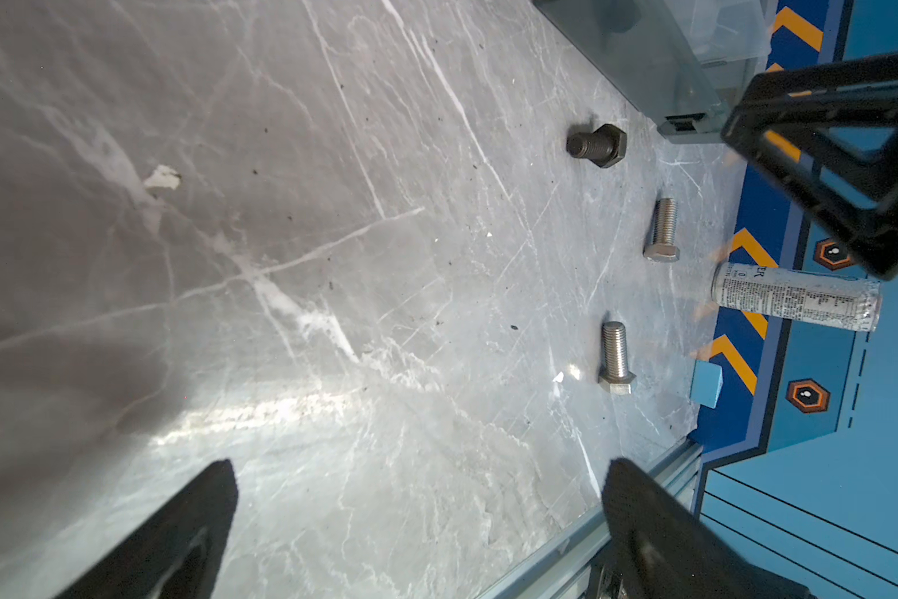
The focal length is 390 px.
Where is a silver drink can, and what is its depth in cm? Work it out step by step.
Pixel: (796, 297)
Edges: (793, 319), (799, 272)
Size in pixels = √((799 - 793)² + (319 - 272)²) = 47 px
Real size ≈ 5.4 cm
Depth = focal length · real size / size in pixels = 390 · 5.4 / 47 = 44.8 cm
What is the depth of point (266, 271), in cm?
12.1
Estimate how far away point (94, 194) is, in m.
0.092
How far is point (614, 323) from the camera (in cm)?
29.8
